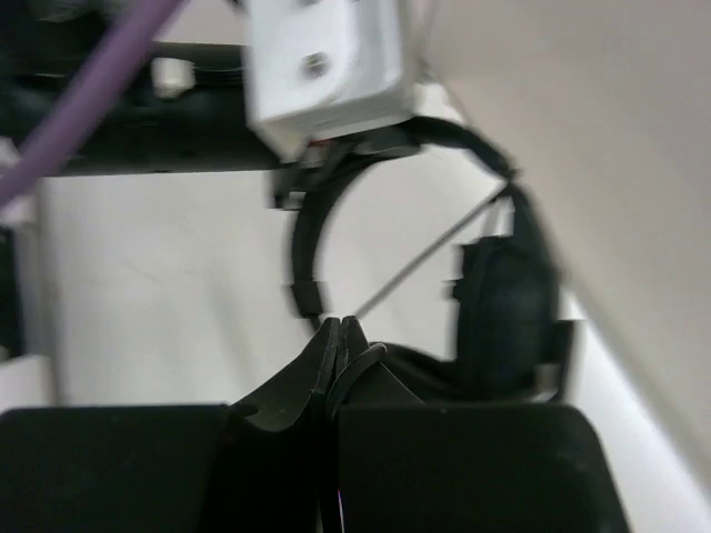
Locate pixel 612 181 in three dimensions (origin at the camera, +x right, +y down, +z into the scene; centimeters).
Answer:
(33.1, -11.5, 56.5)

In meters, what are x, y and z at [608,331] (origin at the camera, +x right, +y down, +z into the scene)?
(0.367, 0.090, 0.639)

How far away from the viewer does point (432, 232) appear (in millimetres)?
683

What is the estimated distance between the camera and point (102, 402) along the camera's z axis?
0.516 m

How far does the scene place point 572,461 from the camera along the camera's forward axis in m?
0.031

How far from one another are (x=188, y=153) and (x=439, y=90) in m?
0.759

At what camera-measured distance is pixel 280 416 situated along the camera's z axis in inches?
2.74

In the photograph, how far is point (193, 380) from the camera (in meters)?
0.539

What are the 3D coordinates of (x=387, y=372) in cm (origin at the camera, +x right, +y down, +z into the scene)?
(0.6, 2.2, 9.4)

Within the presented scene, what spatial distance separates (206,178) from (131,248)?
156 mm

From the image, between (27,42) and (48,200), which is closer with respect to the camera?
(27,42)

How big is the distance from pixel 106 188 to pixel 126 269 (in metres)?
0.148

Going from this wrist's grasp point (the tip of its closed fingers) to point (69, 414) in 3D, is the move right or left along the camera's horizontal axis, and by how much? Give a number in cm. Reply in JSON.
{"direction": "left", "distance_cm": 1.7}

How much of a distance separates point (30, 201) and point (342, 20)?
0.697 metres

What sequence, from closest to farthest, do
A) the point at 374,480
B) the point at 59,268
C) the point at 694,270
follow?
the point at 374,480 < the point at 694,270 < the point at 59,268

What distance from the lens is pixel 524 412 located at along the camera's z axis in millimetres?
33

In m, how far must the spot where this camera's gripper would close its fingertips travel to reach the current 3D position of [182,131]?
0.100

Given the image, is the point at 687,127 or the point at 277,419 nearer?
the point at 277,419

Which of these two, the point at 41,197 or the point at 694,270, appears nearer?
the point at 694,270

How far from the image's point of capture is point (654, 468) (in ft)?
1.819

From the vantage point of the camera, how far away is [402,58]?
0.112 metres

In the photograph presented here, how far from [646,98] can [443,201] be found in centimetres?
30.2

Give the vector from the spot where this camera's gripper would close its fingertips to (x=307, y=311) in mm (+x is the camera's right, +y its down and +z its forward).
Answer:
(-28, 8, 140)

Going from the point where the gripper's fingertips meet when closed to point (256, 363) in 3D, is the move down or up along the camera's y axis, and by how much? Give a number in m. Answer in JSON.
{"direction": "down", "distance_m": 0.100}

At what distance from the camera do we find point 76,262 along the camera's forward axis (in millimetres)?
593

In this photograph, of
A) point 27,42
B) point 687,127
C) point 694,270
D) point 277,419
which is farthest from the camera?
point 694,270

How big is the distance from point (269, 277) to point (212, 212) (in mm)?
139
